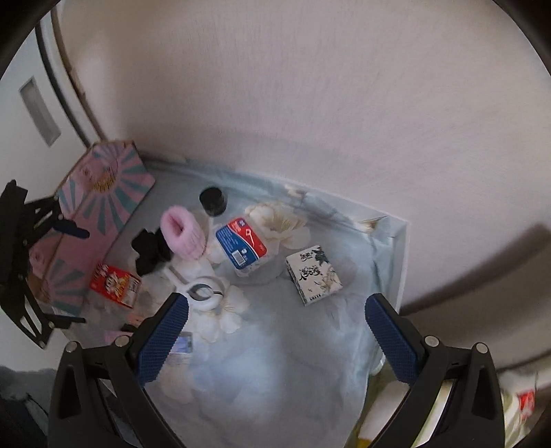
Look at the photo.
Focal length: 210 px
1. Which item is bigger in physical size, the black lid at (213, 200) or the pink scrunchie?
The pink scrunchie.
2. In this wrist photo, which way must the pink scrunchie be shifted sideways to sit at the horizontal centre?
Right.
